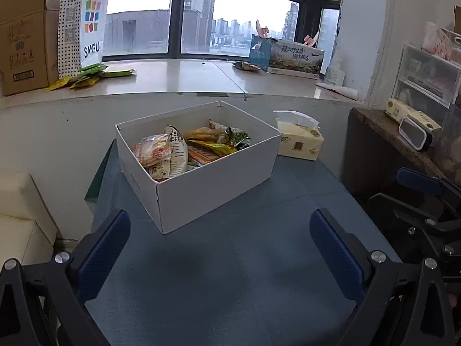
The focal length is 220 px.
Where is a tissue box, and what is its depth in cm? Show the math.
Location: (301, 142)
Edges: (296, 157), (301, 125)
Apparent span = sqrt((301 - 296)^2 + (157 - 125)^2) = 32 px
Real span ≈ 8.9 cm
Depth = focal length * real span / apparent span = 220 * 8.9 / 32 = 61.2 cm
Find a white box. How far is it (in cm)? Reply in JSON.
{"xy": [175, 201], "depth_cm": 31.8}
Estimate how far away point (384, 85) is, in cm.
72.7
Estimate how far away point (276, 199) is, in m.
0.45
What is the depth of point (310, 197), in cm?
45.6
